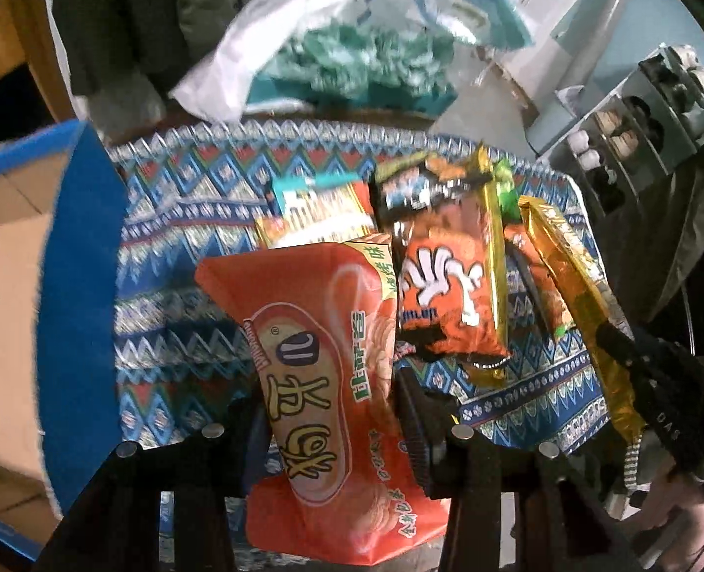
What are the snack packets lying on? a patterned cloth
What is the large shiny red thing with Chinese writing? It is a bag of packaged snack food.
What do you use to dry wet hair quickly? a hair dryer
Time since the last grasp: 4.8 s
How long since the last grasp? It has been 4.8 s since the last grasp.
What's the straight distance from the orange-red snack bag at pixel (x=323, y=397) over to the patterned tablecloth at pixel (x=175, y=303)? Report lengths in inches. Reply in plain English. The patterned tablecloth at pixel (x=175, y=303) lies at a distance from the orange-red snack bag at pixel (x=323, y=397) of about 6.4 inches.
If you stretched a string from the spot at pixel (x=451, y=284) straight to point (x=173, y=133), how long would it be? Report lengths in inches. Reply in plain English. The vector from the spot at pixel (x=451, y=284) to point (x=173, y=133) has a length of 11.6 inches.
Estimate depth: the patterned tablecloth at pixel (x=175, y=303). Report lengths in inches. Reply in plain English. From the look of it, the patterned tablecloth at pixel (x=175, y=303) is 7.8 inches from the camera.
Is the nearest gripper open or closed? It is partly open, with its jaws apart around a bag.
